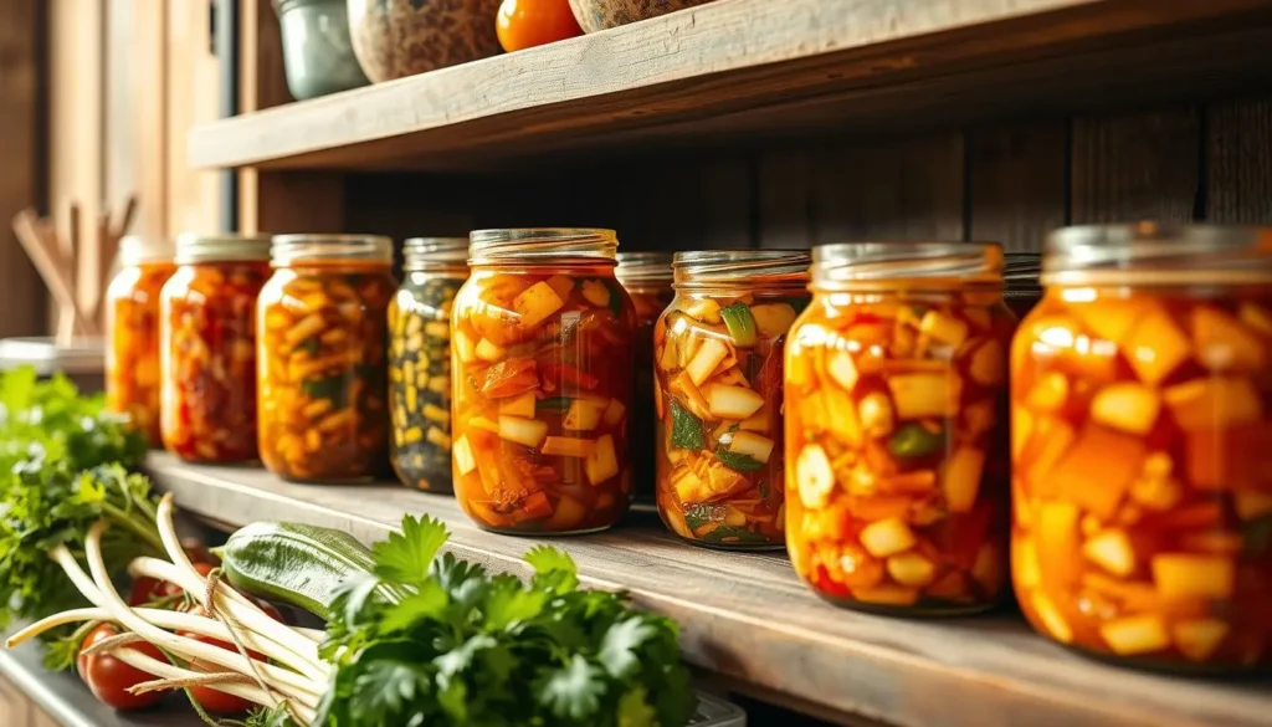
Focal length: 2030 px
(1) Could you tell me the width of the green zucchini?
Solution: 0.042 m
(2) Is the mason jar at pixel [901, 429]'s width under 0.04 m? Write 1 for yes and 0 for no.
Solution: 0
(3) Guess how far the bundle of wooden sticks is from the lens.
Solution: 1.711 m
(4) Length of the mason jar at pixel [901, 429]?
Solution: 0.161 m
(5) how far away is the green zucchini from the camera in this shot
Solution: 1.055 m
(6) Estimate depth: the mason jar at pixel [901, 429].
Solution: 0.876 m
